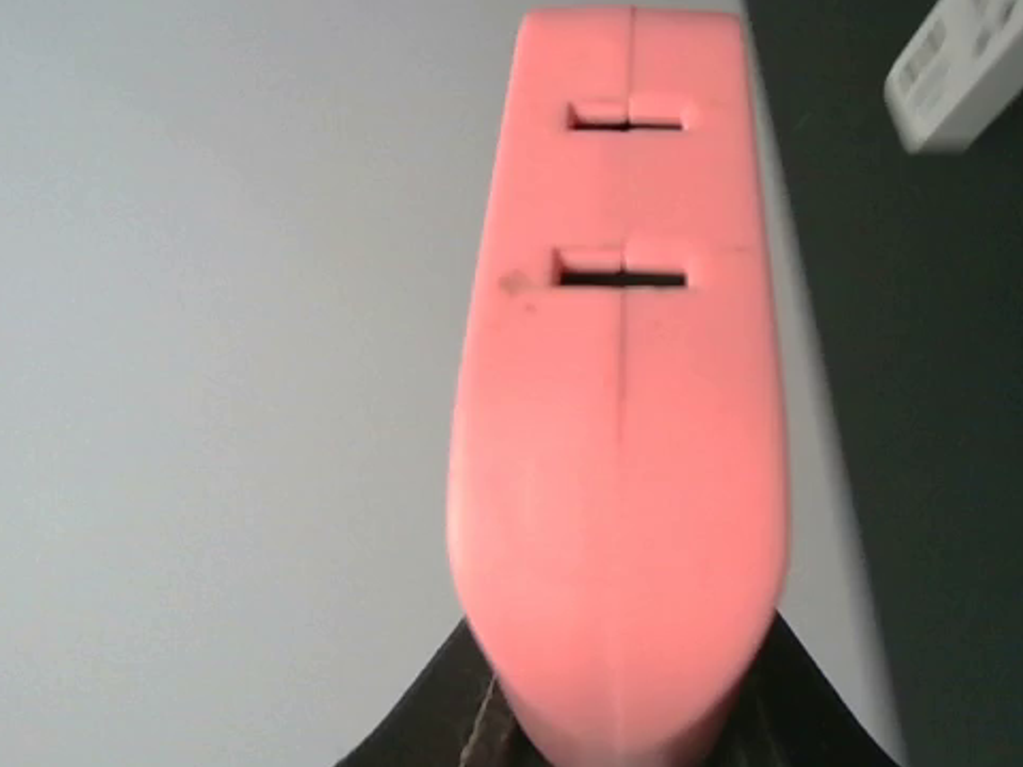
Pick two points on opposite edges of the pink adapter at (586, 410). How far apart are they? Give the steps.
True size ≈ 2.0 cm
Edges: (457, 410), (781, 410)
Apparent size = 781 - 457 = 324 px
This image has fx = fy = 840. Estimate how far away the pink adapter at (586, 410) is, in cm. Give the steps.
Distance from the camera = focal length * true size / apparent size = 840 * 2.0 / 324 = 5.2 cm
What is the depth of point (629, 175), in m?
0.060
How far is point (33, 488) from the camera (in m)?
0.518
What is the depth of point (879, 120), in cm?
51.3
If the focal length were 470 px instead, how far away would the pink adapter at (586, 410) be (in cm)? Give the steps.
Distance from the camera = focal length * true size / apparent size = 470 * 2.0 / 324 = 2.9 cm
